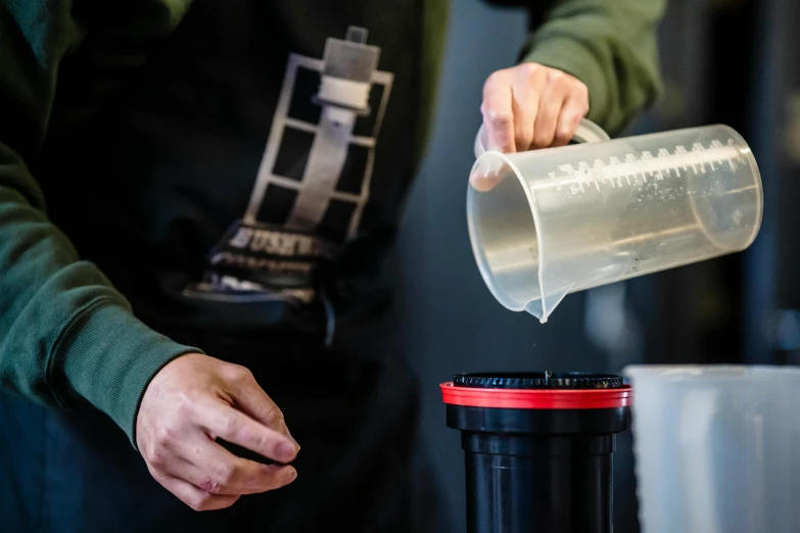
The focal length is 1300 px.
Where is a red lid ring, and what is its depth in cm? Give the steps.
Position in the image: (535, 397)
Edge pixels: (441, 395), (629, 399)
Span in pixels = sqrt((629 - 441)**2 + (399 - 395)**2) = 188 px
True span ~ 10.9 cm
Depth = focal length * true span / span in pixels = 1300 * 10.9 / 188 = 75.4 cm
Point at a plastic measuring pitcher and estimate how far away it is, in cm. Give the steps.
Position in the image: (610, 210)
Edge pixels: (471, 241), (759, 178)
Span in pixels = sqrt((759 - 471)**2 + (241 - 178)**2) = 295 px
True span ~ 19.6 cm
Depth = focal length * true span / span in pixels = 1300 * 19.6 / 295 = 86.4 cm
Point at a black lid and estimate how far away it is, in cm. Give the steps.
Position in the image: (538, 381)
Edge pixels: (453, 379), (622, 381)
Span in pixels = sqrt((622 - 453)**2 + (381 - 379)**2) = 169 px
True span ~ 10.0 cm
Depth = focal length * true span / span in pixels = 1300 * 10.0 / 169 = 76.9 cm
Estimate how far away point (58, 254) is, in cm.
82.1
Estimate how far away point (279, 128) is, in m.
0.969
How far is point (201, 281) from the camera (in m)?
0.987
